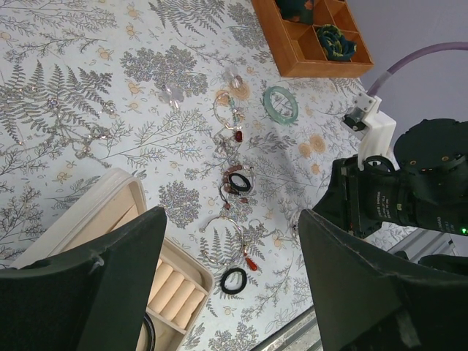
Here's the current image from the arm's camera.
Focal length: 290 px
the beige jewelry box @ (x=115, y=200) lateral offset from jaws:
left: 95 millimeters
jaw tips to the beige jewelry box forward along the gripper's pointing direction:
55 millimeters
